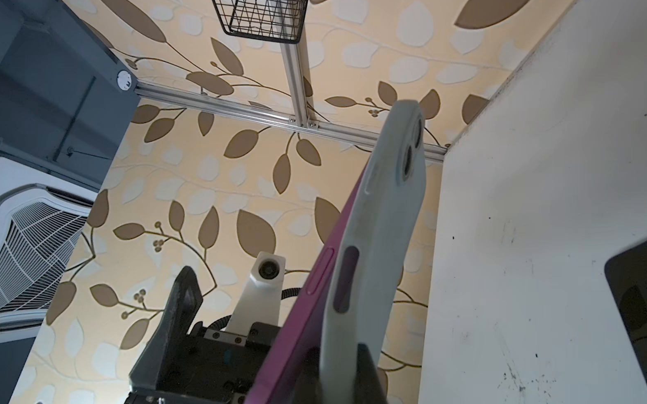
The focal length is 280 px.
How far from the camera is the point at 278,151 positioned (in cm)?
84.8

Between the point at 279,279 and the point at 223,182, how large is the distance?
597 millimetres

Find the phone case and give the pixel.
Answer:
(377, 241)

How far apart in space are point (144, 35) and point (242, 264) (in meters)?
0.57

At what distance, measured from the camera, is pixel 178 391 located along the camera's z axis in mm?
202

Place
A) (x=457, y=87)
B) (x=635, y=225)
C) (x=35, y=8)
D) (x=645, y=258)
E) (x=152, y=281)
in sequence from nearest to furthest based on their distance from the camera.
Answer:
1. (x=645, y=258)
2. (x=635, y=225)
3. (x=457, y=87)
4. (x=152, y=281)
5. (x=35, y=8)

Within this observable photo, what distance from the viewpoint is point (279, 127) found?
2.851ft

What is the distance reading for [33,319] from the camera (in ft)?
6.21

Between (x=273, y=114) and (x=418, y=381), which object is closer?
(x=418, y=381)

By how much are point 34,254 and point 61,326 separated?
1579mm

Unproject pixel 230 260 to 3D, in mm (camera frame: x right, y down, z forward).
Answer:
(-250, 149, 768)

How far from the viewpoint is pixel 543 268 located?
306 mm

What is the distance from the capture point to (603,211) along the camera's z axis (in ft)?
0.80

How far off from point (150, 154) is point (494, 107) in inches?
35.88

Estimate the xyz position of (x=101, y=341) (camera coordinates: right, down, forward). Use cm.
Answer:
(-56.0, 33.0, 72.8)

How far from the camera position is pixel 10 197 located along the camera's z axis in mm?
1671

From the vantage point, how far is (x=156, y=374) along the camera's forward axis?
196 mm

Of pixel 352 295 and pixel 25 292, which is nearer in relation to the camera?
pixel 352 295
